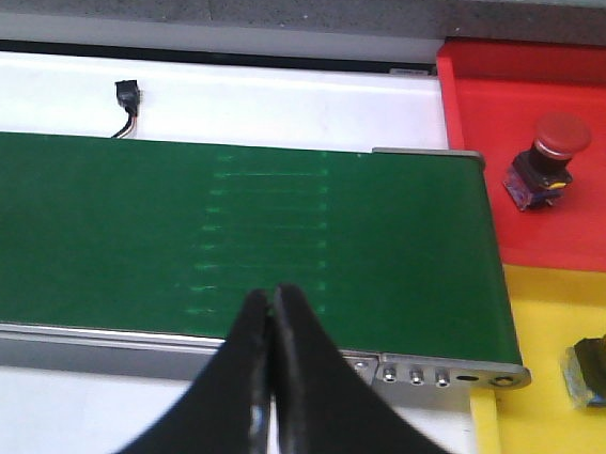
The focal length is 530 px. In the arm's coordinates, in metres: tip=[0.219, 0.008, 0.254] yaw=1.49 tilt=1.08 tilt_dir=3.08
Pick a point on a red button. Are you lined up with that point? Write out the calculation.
Red button: pixel (564, 134)
Where the gripper would land if lowered vertically: below the image
Gap right in the image ≈ 0.197 m
Gap up in the image ≈ 0.220 m
Image right, in the arm's axes = (cos(yaw), sin(yaw)) = (cos(1.49), sin(1.49)) = (0.081, 0.997)
Image up, in the arm's axes = (-sin(yaw), cos(yaw)) = (-0.997, 0.081)
Move = gap right × image right + gap up × image up = 0.197 × (0.081, 0.997) + 0.220 × (-0.997, 0.081) = (-0.203, 0.214) m
Goal = tip + move = (0.219, 0.008) + (-0.203, 0.214) = (0.016, 0.222) m
Distance to move = √((-0.203)² + 0.214²) = 0.295 m
Lined up (within 0.02 m)? 0.295 ≥ 0.02, so no
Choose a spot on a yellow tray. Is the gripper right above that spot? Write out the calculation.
Yellow tray: pixel (562, 307)
Where the gripper would land if lowered vertically: below the image
Gap right in the image ≈ 0.189 m
Gap up in the image ≈ 0.128 m
Image right, in the arm's axes = (cos(yaw), sin(yaw)) = (cos(1.49), sin(1.49)) = (0.081, 0.997)
Image up, in the arm's axes = (-sin(yaw), cos(yaw)) = (-0.997, 0.081)
Move = gap right × image right + gap up × image up = 0.189 × (0.081, 0.997) + 0.128 × (-0.997, 0.081) = (-0.112, 0.199) m
Goal = tip + move = (0.219, 0.008) + (-0.112, 0.199) = (0.107, 0.207) m
Distance to move = √((-0.112)² + 0.199²) = 0.228 m
Lined up (within 0.02 m)? 0.228 ≥ 0.02, so no
